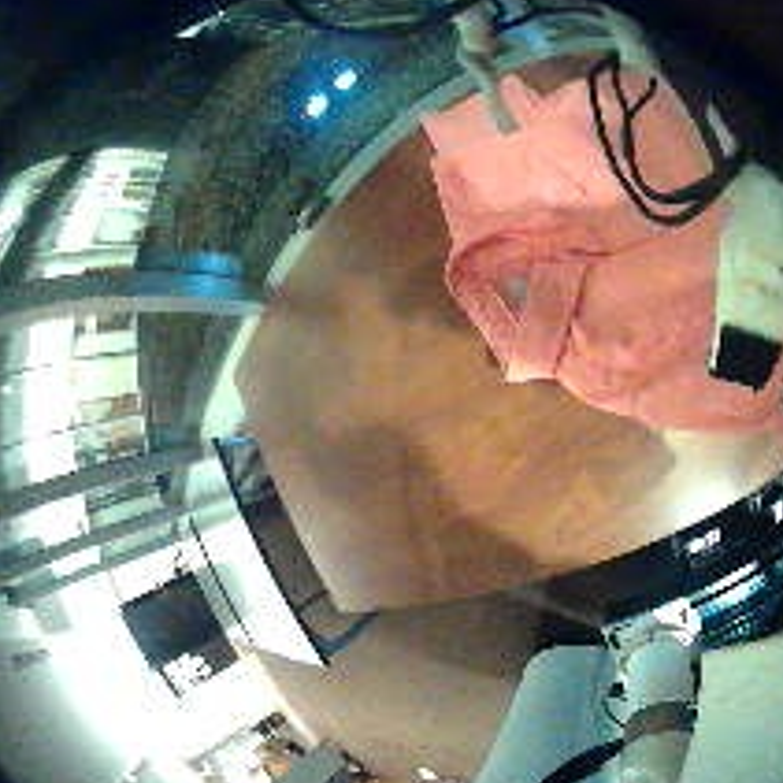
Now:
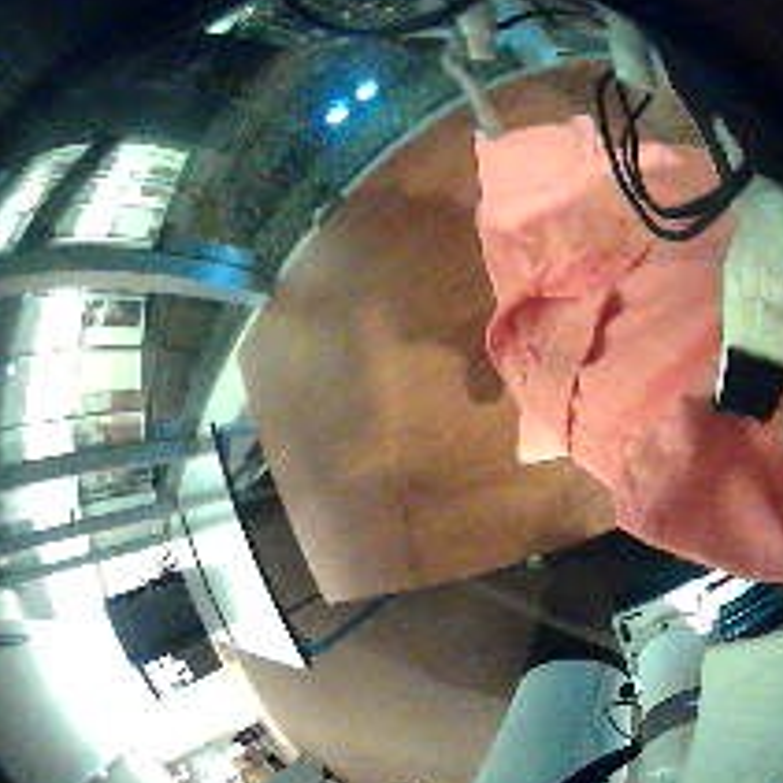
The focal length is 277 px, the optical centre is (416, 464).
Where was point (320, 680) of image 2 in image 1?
[336, 673]
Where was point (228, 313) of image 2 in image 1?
[218, 322]
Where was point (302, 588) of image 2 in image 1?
[309, 584]
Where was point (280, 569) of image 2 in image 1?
[287, 566]
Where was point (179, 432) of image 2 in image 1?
[181, 437]
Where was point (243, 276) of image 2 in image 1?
[230, 285]
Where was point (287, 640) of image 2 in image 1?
[301, 636]
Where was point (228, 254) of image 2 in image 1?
[213, 263]
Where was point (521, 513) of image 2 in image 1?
[518, 544]
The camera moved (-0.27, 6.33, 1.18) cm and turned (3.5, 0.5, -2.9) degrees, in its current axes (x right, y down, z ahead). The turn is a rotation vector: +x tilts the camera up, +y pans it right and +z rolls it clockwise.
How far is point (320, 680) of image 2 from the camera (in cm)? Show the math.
Match in image 1: (336, 673)
Lens distortion: too large to triangulate
Depth ≈ 212.5 cm
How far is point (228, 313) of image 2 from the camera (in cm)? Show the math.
Match in image 1: (218, 322)
Lens distortion: too large to triangulate
Depth ≈ 111.8 cm
